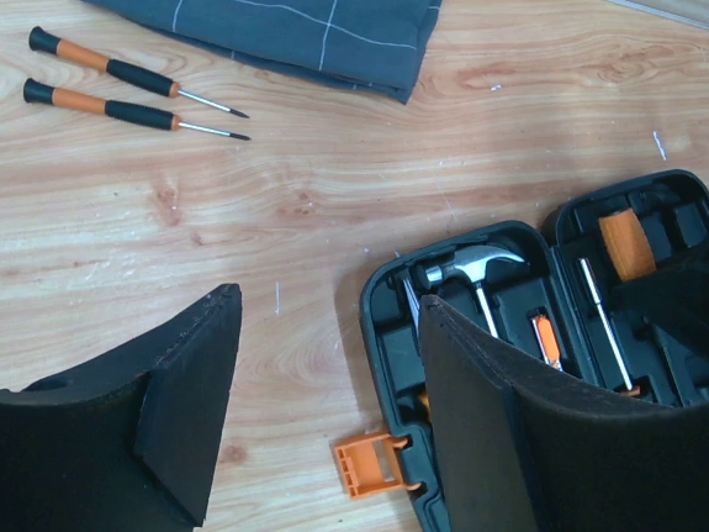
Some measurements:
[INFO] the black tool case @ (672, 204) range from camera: 377 millimetres
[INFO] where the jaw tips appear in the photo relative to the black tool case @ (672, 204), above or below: below
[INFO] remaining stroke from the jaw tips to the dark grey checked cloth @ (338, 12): 249 millimetres
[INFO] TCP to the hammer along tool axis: 122 millimetres
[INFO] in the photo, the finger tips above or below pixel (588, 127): below
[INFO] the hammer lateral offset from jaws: 93 millimetres right
